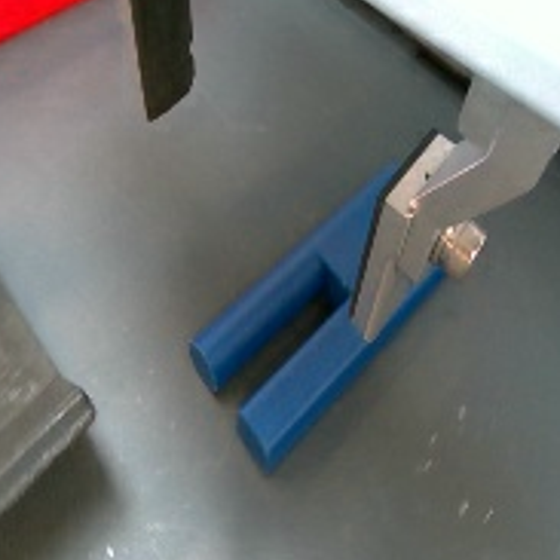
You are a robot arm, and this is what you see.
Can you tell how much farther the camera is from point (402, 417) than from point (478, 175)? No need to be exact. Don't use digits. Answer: Six centimetres.
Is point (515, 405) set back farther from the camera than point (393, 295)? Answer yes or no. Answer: Yes.
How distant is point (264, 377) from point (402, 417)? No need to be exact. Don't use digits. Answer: Five centimetres.
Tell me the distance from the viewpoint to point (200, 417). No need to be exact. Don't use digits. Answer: Fifteen centimetres.
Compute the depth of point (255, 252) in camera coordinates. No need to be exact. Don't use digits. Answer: Eighteen centimetres.
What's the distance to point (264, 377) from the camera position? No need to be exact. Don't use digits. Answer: Sixteen centimetres.
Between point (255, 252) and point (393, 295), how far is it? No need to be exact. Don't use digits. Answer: Seven centimetres.
